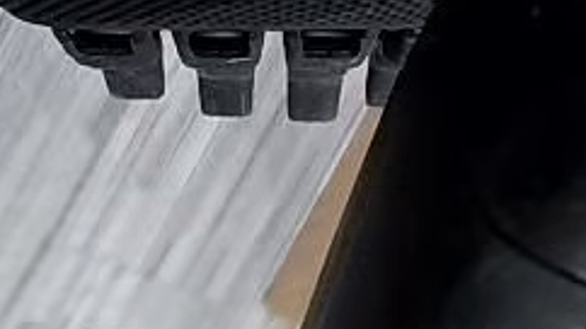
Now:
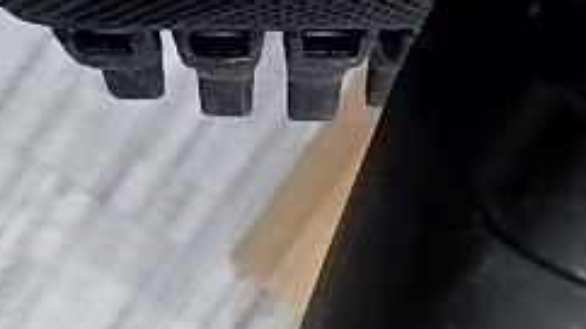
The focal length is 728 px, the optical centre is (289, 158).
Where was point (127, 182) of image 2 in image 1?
[170, 257]
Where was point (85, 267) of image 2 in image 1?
out of view
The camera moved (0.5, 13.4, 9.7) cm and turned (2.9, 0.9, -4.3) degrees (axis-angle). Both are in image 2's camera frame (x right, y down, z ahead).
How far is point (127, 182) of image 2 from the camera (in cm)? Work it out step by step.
Match in image 1: (170, 257)
Lens distortion: small
Corrected for the turn = (170, 257) rotated by (-2.9, -0.9, 4.3) degrees = (149, 285)
Parallax in y = 285 - 182 = 103 px
Pixels from centre = 285 - 158 = 127 px
Depth = (focal length * move down - pixels from centre * move ahead) / parallax = (728 * 13.4 - 127 * 9.7) / 103 = (9755.2 - 1231.9) / 103 = 8523.3 / 103 = 82.8 cm
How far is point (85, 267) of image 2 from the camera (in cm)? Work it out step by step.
Match in image 1: out of view, so can't triangulate
Depth ≈ 82.7 cm
